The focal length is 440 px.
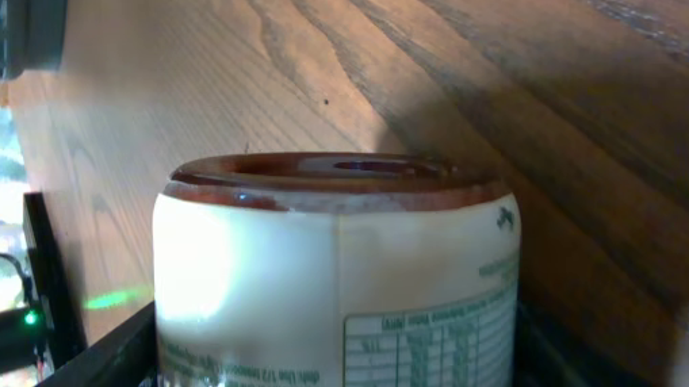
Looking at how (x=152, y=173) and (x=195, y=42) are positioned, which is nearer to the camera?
(x=195, y=42)

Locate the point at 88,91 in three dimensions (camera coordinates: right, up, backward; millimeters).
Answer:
(-210, 84, -345)

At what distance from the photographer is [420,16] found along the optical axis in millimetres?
108

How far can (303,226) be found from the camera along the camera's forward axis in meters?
0.060

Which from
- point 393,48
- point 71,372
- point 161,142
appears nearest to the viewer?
point 71,372

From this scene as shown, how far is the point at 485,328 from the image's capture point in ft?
0.225

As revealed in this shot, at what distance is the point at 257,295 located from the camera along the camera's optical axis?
0.062 meters

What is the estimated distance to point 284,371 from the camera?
0.062m

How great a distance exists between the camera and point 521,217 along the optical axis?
0.095 metres

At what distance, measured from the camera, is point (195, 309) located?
0.066m

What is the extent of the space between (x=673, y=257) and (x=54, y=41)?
1.606ft

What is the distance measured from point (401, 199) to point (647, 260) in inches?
1.95

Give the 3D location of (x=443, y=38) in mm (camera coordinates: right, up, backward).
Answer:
(23, 37, -104)

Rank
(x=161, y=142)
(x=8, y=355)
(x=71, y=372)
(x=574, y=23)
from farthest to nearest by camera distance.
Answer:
(x=8, y=355)
(x=161, y=142)
(x=574, y=23)
(x=71, y=372)

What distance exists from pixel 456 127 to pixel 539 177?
2.2cm

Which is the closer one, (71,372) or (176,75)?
(71,372)

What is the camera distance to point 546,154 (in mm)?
90

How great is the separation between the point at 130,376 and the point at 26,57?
1.482ft

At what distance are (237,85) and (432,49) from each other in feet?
0.306

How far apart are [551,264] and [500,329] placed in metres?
0.027

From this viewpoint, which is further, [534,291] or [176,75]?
[176,75]

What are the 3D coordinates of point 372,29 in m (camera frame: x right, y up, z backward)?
(0.008, 0.045, -0.119)

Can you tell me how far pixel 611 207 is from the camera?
3.24 inches
